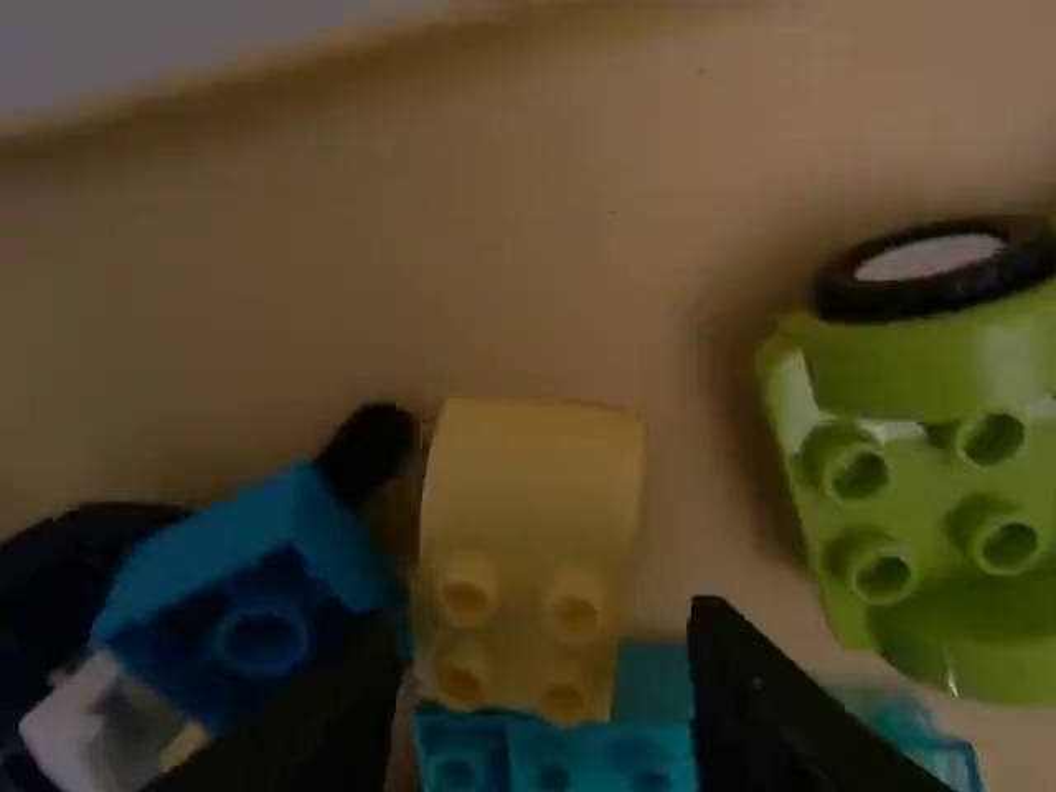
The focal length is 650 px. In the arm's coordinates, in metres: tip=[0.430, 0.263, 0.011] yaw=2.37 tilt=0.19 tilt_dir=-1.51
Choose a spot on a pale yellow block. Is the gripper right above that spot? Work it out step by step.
Pale yellow block: at (528, 497)
Spot straight below the gripper: (545, 636)
Offset right in the image ≈ -0.003 m
Offset up in the image ≈ 0.020 m
Image right, in the arm's axes = (cos(yaw), sin(yaw)) = (cos(2.37), sin(2.37)) = (-0.717, 0.697)
Image up, in the arm's axes = (-sin(yaw), cos(yaw)) = (-0.697, -0.717)
Move = offset right × image right + offset up × image up = -0.003 × (-0.717, 0.697) + 0.020 × (-0.697, -0.717) = (-0.012, -0.016) m
Target = tip + move = (0.430, 0.263) + (-0.012, -0.016) = (0.418, 0.247) m
Length of the move = √((-0.012)² + (-0.016)²) = 0.02000 m
Lined up (within 0.02 m)? 0.02000 ≥ 0.02, so no
